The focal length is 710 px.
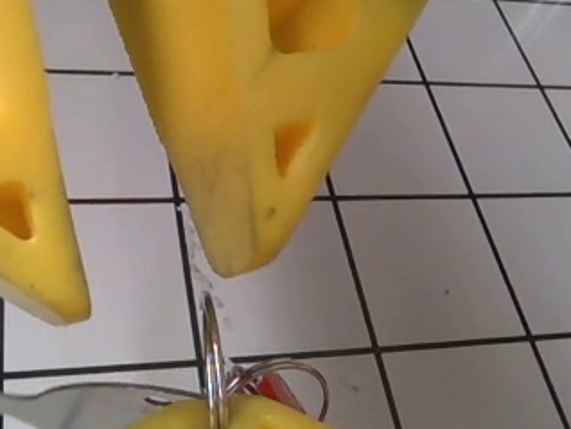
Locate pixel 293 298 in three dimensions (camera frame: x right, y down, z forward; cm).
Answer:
(0.4, 4.7, 40.5)

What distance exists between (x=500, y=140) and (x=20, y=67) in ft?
1.630

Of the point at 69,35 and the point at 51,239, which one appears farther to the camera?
the point at 69,35

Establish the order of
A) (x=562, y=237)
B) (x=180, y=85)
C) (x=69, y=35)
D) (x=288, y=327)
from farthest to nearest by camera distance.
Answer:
(x=562, y=237)
(x=69, y=35)
(x=288, y=327)
(x=180, y=85)

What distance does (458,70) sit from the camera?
55.4 cm

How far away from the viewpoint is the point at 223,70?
0.242 ft

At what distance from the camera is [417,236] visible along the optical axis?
1.493 feet

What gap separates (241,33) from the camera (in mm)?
71

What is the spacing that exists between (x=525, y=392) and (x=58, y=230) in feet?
1.299

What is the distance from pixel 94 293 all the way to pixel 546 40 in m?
0.438

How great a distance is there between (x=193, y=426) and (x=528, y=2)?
0.629m

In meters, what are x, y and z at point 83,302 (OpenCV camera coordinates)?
(-0.020, 0.009, 0.069)

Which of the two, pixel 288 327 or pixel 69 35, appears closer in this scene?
pixel 288 327

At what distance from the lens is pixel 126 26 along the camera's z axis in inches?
4.03

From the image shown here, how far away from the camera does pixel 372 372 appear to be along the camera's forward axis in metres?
0.396

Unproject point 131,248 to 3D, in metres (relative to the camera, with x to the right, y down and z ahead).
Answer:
(-0.086, 0.019, 0.391)

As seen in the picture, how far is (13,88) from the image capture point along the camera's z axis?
6.2 cm

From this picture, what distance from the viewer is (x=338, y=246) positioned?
1.421 feet

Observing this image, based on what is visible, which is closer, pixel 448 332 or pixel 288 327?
pixel 288 327

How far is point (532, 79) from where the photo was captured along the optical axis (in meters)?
0.574

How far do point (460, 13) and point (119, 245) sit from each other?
36.3 centimetres

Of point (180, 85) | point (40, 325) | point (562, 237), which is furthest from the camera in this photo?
point (562, 237)

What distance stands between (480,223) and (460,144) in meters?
0.065
